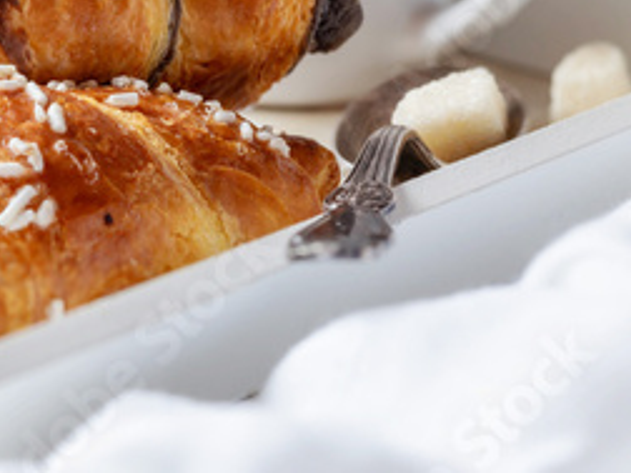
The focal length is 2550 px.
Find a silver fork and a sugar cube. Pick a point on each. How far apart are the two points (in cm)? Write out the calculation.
Silver fork: pixel (364, 198), depth ≈ 43.7 cm
Sugar cube: pixel (456, 113), depth ≈ 50.0 cm
Gap across the image ≈ 2.9 cm
Depth gap = 50.0 − 43.7 = 6.3 cm
Total distance = √(gap across the image² + depth gap²) = √(2.9² + 6.3²) = 6.9 cm
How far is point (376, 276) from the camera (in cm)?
43.4
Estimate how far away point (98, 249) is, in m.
0.425
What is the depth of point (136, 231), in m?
0.427
